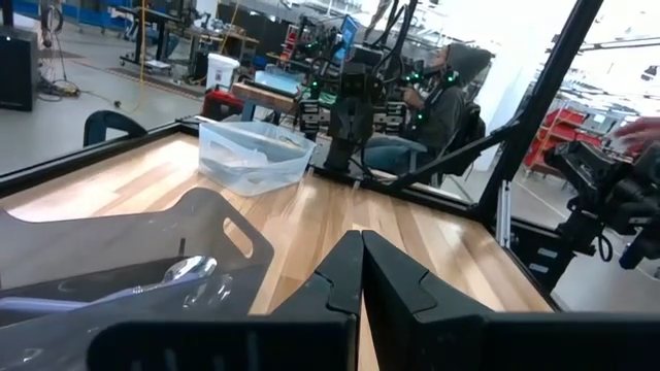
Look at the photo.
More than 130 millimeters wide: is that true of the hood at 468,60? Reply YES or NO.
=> YES.
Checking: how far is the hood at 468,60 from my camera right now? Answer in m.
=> 1.795 meters.
